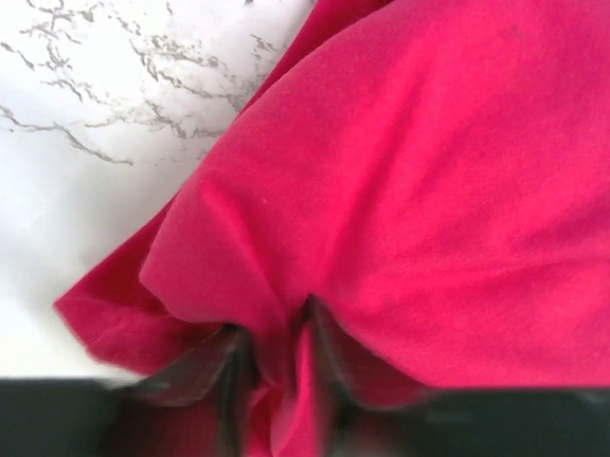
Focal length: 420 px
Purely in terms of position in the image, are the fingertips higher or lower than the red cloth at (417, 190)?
In the image, the fingertips appear lower than the red cloth at (417, 190).
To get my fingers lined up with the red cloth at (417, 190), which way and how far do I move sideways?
My estimate is 4.4 cm to the right.
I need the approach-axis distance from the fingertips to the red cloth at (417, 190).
Something like 1.9 cm.
